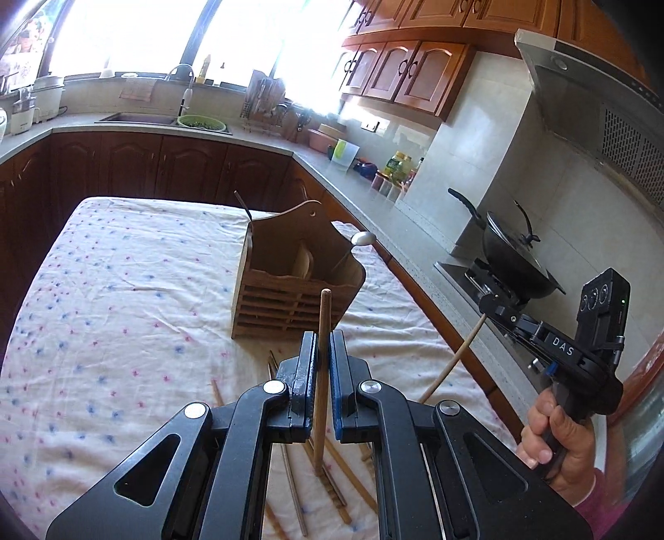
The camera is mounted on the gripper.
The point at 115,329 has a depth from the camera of 24.4 cm.
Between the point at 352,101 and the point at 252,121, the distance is 88.3 cm.
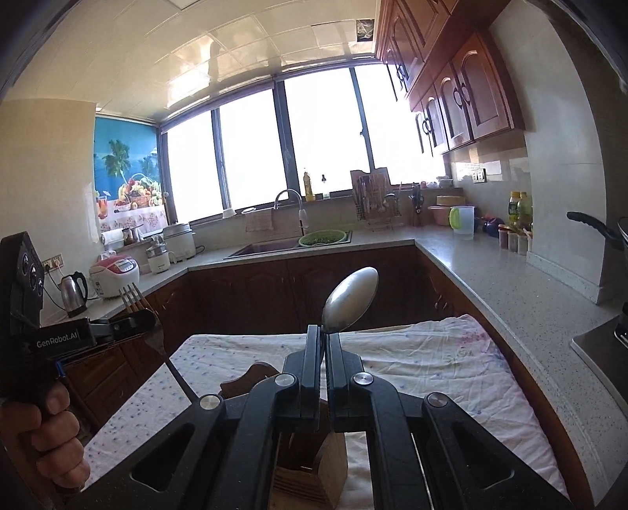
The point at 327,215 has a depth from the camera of 175.2 cm.
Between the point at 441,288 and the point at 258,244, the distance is 139.6 cm.
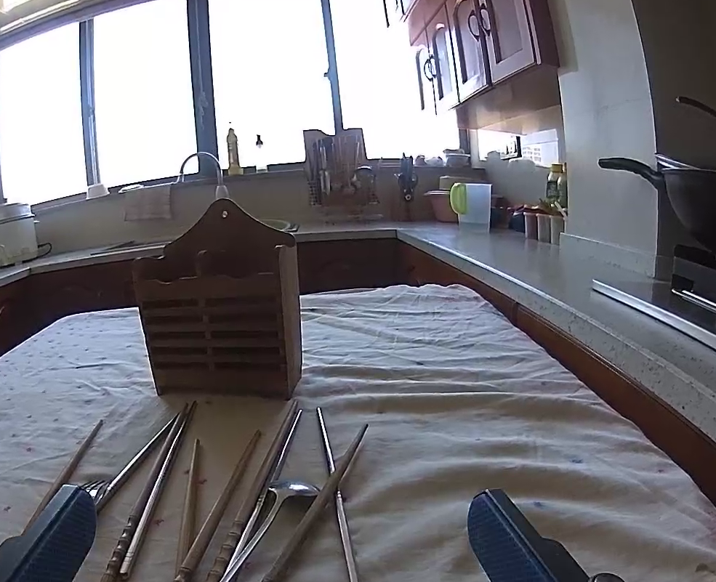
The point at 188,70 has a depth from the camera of 203.6 cm.
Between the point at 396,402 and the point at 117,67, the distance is 245.6 cm.
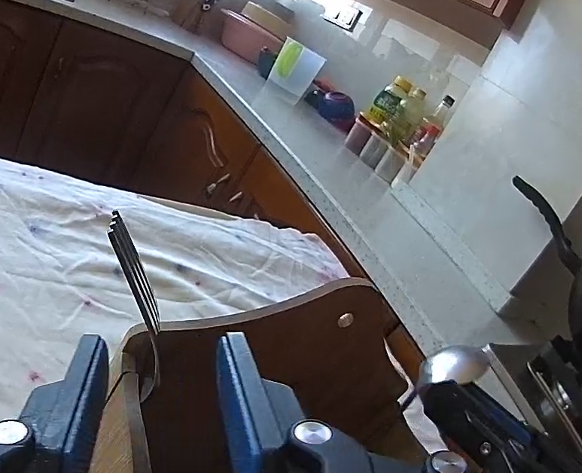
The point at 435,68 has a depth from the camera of 125.5 cm.
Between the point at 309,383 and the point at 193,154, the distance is 95.5 cm.
